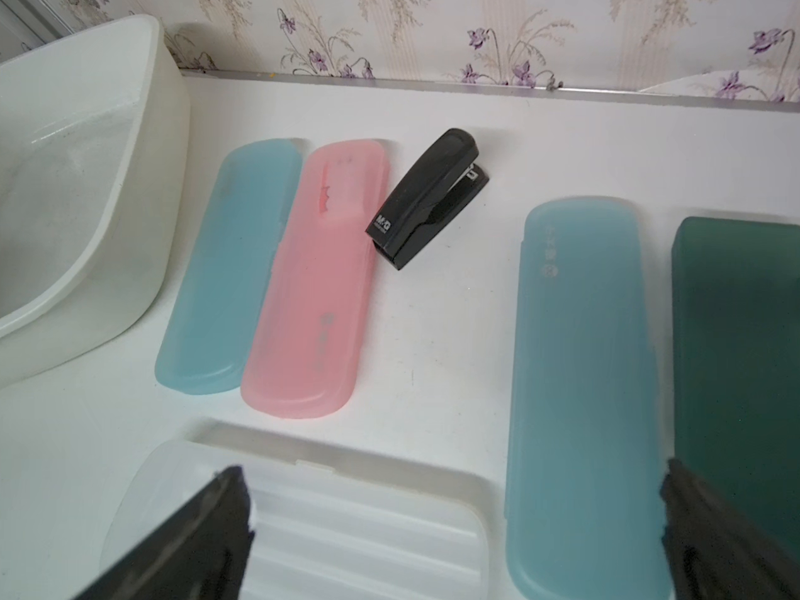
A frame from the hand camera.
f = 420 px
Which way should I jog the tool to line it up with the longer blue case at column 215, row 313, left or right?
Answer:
left
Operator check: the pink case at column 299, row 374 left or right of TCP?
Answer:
left
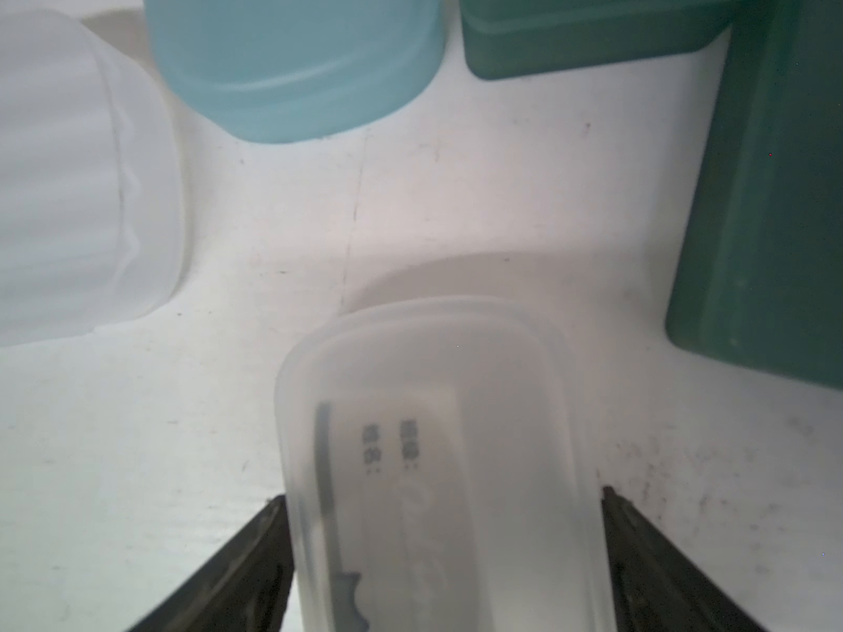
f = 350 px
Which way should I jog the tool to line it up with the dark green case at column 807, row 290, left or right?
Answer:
right
